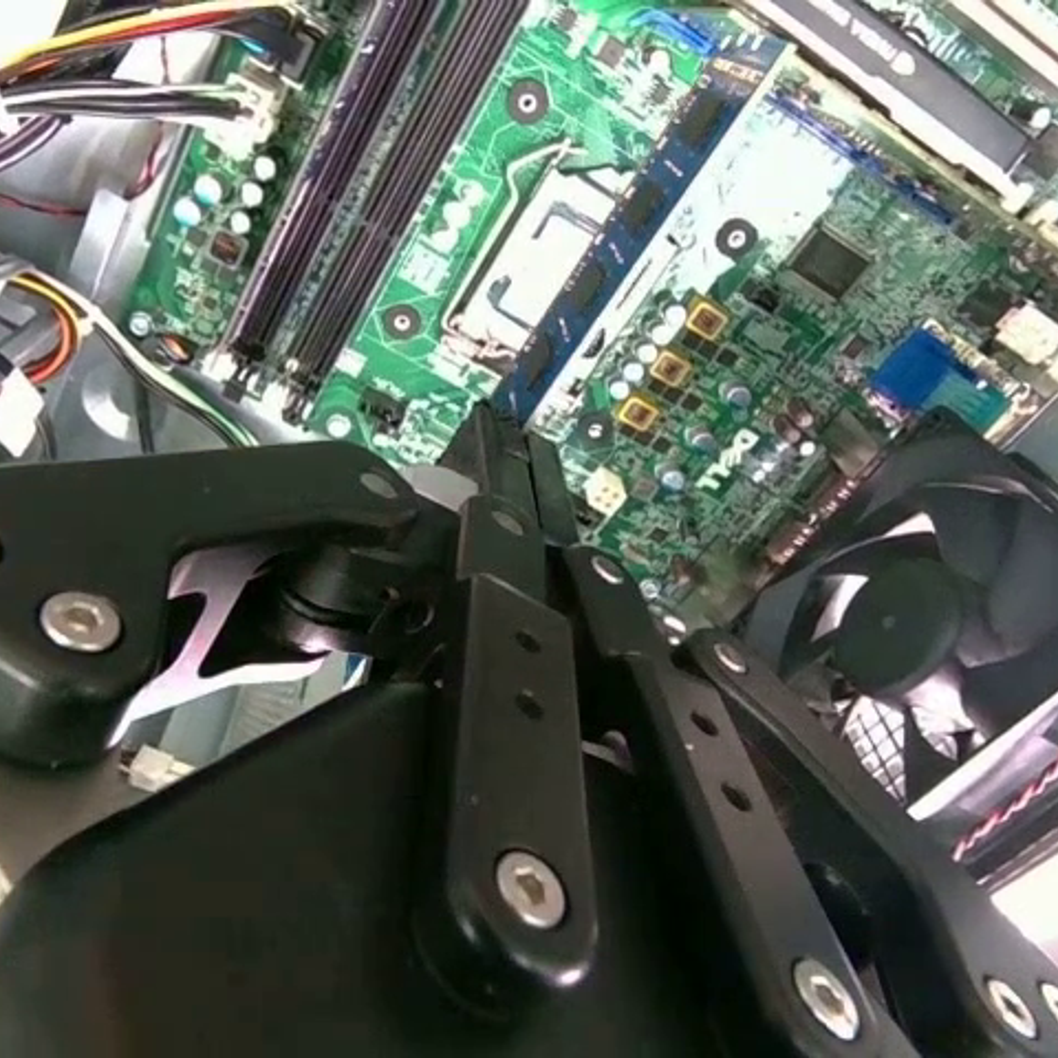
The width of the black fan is 0.076 metres.
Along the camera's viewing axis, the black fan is 0.206 metres out.
